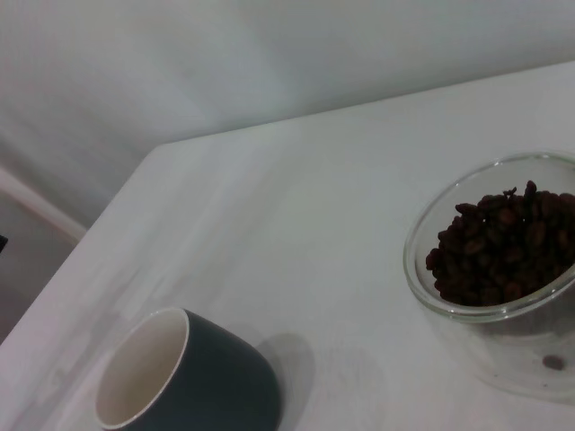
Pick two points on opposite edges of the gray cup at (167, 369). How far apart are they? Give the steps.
True span ≈ 10.8 cm
Edge pixels: (105, 369), (272, 369)
Span in the image = 272 - 105 = 167 px
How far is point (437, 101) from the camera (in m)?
0.46
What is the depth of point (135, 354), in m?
0.32
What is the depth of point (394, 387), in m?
0.31
